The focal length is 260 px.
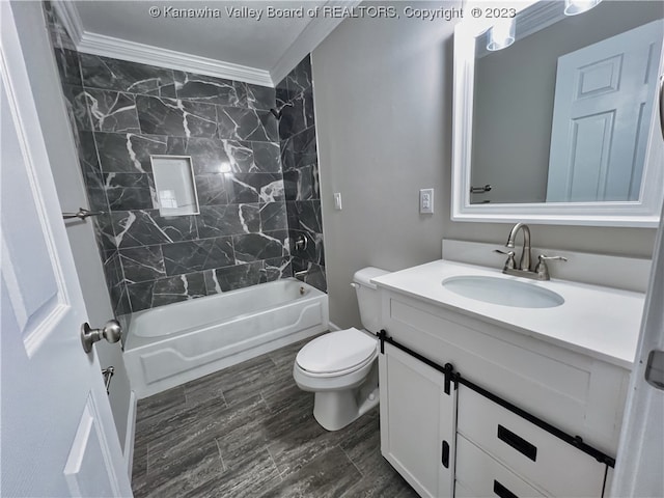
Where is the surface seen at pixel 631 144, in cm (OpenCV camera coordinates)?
(92, -32, 81)

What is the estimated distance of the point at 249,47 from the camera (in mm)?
2170

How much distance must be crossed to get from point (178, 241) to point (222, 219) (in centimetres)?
43

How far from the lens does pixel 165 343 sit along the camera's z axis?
180 centimetres

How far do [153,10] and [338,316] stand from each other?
2534 mm

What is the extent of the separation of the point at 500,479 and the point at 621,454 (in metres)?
0.54

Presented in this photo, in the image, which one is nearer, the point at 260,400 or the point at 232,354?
the point at 260,400

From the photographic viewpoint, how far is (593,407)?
1.77ft

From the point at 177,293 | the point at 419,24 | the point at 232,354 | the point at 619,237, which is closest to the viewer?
the point at 619,237

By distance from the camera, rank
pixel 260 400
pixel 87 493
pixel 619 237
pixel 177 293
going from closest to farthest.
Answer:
pixel 87 493 < pixel 619 237 < pixel 260 400 < pixel 177 293

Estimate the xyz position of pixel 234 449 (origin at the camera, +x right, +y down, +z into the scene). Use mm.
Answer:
(-492, 1019, 1345)

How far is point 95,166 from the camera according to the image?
1985 millimetres

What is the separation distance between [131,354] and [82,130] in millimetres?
1506

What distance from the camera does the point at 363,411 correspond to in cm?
153

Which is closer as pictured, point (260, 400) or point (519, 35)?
point (519, 35)

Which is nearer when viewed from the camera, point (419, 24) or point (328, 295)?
point (419, 24)

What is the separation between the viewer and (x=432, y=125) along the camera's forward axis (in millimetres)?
1310

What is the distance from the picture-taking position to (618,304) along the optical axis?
717mm

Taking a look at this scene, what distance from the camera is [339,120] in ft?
6.22

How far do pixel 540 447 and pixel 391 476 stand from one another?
2.62ft

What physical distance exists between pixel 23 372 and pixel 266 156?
106 inches

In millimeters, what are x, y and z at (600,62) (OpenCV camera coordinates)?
(862, -599, 852)

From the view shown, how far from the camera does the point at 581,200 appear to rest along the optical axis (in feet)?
3.00
